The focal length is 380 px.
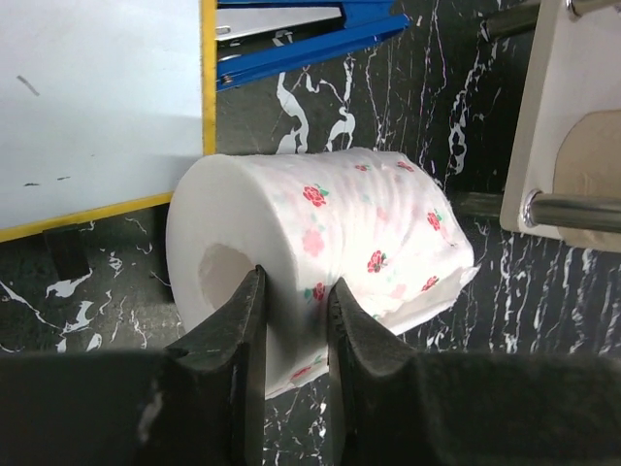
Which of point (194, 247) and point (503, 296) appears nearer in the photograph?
point (194, 247)

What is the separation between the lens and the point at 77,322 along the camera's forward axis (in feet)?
0.65

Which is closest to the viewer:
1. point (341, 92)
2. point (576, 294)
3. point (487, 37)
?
point (341, 92)

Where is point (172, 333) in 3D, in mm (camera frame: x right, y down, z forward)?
(-79, 59, 227)

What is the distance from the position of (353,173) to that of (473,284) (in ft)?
0.88

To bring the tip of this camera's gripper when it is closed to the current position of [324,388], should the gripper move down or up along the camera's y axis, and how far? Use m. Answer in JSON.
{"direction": "down", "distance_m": 0.101}

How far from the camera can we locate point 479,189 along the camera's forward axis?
36.2cm

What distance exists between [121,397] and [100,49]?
0.14 metres

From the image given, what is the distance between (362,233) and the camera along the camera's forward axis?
151 mm

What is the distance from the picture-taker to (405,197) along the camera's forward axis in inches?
6.90

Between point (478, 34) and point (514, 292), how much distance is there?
0.889 ft

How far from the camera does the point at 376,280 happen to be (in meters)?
0.15

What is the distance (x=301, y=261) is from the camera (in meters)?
0.13

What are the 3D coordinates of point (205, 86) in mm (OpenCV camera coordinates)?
(-42, -63, 161)

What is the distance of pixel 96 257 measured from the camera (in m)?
0.20

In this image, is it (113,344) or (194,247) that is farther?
(113,344)

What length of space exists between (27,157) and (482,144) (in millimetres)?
350

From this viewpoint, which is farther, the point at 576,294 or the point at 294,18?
the point at 576,294

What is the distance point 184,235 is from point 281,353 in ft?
0.25

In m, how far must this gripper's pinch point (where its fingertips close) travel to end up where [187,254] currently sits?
0.06

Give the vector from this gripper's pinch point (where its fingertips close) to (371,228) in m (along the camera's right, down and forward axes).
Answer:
(0.029, -0.022, 0.005)

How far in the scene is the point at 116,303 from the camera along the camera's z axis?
20.8 centimetres

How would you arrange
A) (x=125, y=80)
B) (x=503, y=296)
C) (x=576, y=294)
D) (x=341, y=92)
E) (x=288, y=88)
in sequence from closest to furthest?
(x=125, y=80) → (x=288, y=88) → (x=341, y=92) → (x=503, y=296) → (x=576, y=294)

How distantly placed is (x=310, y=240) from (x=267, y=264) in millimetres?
18

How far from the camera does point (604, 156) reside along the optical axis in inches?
10.96

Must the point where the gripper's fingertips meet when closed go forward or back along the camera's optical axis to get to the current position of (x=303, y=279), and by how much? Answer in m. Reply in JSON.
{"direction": "back", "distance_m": 0.021}

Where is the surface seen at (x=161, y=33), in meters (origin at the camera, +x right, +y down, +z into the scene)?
(-0.052, -0.074, 0.139)
